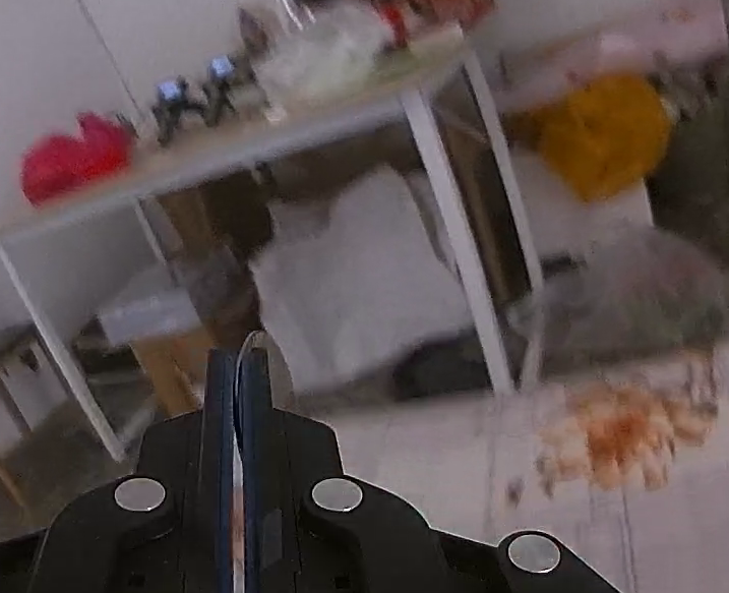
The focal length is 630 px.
Of the surface at [529, 514] and the surface at [646, 558], the more distant from the viewpoint is the surface at [529, 514].
distance from the surface at [166, 551] to the surface at [322, 531] is roughly 2.0 centimetres
The surface at [375, 206] and the surface at [646, 558] are 126.8 centimetres apart.
The surface at [547, 223] is at a depth of 162.5 centimetres.
Looking through the camera, the surface at [166, 551] is about 7.4 centimetres away.
The distance between the lens and the surface at [322, 531] is 7.9 centimetres.
Of the surface at [370, 458] and the surface at [375, 206], the one sitting further away is the surface at [375, 206].
The estimated distance from the surface at [370, 458] to the surface at [529, 514] is 15.2 centimetres.
